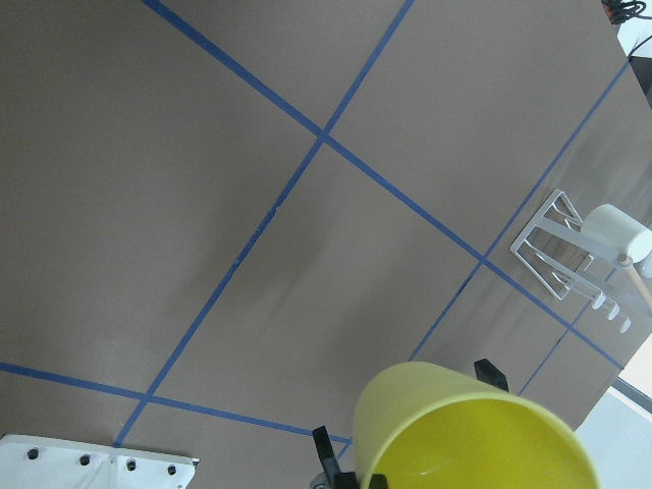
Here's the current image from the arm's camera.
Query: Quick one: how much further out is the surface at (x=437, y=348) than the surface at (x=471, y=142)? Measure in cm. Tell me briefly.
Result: It's 16.7 cm farther away.
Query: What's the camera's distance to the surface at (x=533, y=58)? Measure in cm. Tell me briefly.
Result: Somewhere near 67.0 cm.
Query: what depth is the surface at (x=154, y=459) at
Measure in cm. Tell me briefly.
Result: Roughly 63.8 cm from the viewpoint.
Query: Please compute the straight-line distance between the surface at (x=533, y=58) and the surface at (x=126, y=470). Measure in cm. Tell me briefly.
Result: Around 78.9 cm.
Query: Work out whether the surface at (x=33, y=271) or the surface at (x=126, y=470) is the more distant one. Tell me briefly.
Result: The farther one is the surface at (x=126, y=470).
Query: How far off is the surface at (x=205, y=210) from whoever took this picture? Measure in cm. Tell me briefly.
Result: The camera is 53.3 cm from the surface at (x=205, y=210).
